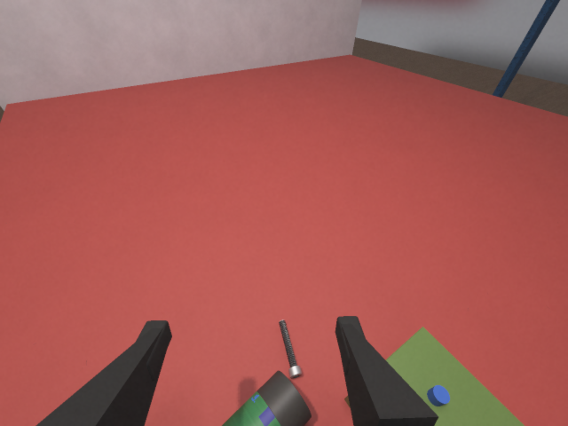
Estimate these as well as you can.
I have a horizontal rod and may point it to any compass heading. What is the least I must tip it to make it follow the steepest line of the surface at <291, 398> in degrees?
10
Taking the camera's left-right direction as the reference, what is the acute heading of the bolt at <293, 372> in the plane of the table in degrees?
75
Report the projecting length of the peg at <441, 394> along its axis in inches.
0.3
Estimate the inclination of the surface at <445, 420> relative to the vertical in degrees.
90
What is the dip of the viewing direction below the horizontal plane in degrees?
43
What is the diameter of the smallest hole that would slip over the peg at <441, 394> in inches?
0.4
